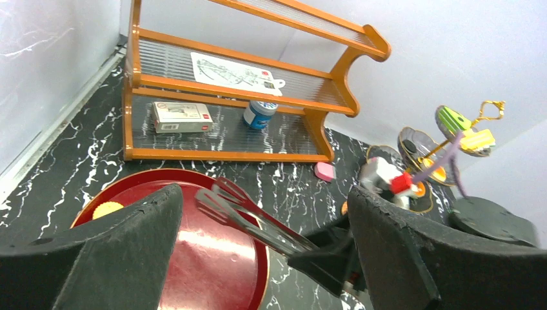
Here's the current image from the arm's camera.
How far off is the red tray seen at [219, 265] from whoever took this picture? (Unit: millimetres) Roughly is fine.
Answer:
Close to 459 millimeters.
I'm aiming for the red tray: left or right from here?
Answer:
Left, I think.
